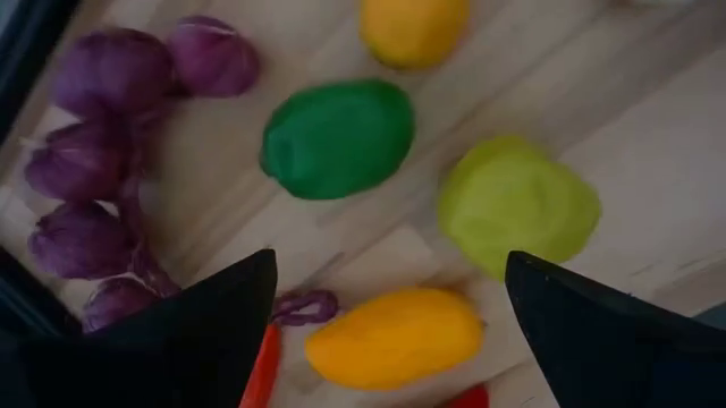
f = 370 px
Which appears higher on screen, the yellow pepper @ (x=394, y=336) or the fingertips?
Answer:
the fingertips
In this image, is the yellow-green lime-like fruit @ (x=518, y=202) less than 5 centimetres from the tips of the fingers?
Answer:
no
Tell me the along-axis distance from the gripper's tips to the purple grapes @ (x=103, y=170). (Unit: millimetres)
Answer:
roughly 110 millimetres
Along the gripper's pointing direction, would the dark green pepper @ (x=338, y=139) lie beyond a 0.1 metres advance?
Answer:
no
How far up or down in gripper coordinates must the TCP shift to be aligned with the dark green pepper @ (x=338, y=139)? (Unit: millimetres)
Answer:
26 millimetres up
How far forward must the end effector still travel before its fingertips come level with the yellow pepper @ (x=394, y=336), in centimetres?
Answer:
roughly 8.8 centimetres
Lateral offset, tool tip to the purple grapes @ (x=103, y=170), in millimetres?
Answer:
163 millimetres to the left
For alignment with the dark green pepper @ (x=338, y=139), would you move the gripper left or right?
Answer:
left
